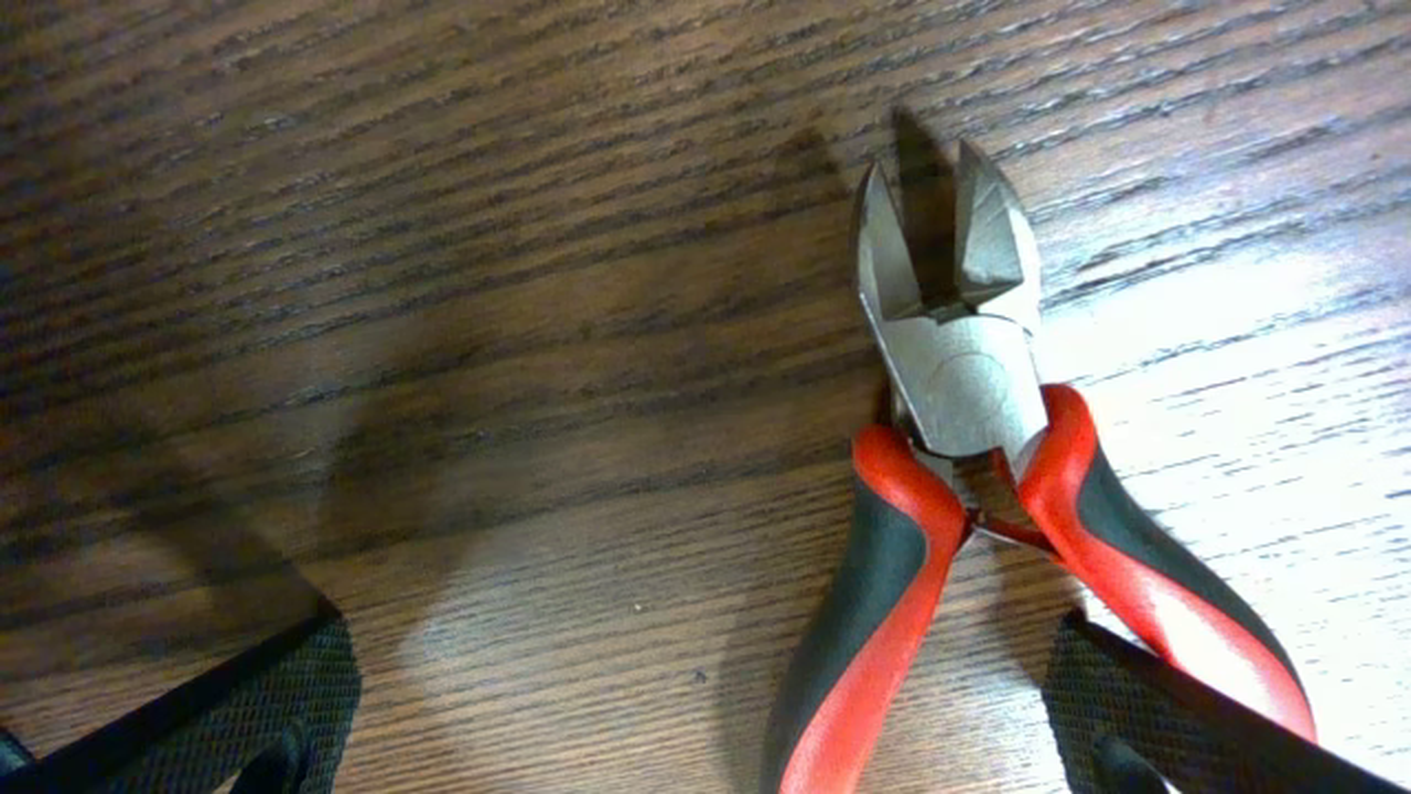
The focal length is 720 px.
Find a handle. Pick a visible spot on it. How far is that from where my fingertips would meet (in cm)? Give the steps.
Where the fingertips would meet: at (697, 657), depth ~ 9.5 cm
Handle: at (1169, 596), depth ~ 7.7 cm
Ahead = object depth - fingertip depth = 7.7 - 9.5 = -1.8 cm
Right of the fingertips ~ 5.2 cm
Down from the fingertips ~ -1.3 cm
Total distance = sqrt(ahead**2 + right**2 + down**2) = sqrt((-1.8)**2 + 5.2**2 + (-1.3)**2) = 5.7 cm
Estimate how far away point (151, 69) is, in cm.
6.8
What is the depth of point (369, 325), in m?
0.078
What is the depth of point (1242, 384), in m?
0.080
